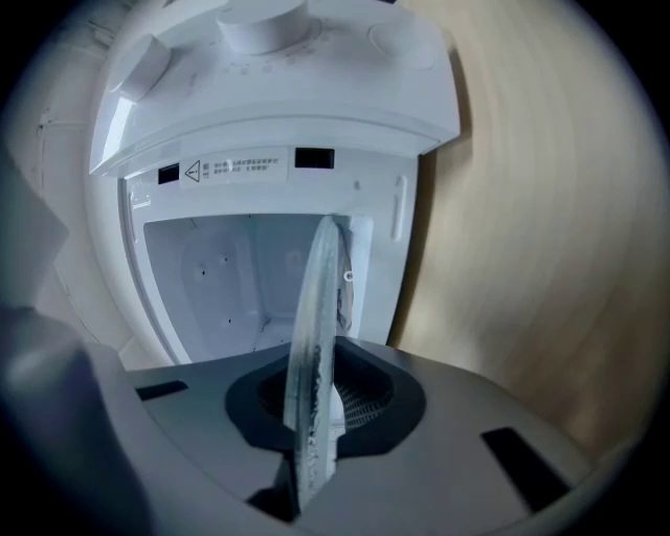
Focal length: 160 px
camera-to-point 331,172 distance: 0.08 m.
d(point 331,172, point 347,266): 0.11 m.
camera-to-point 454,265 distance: 0.09 m.
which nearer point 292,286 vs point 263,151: Point 263,151.
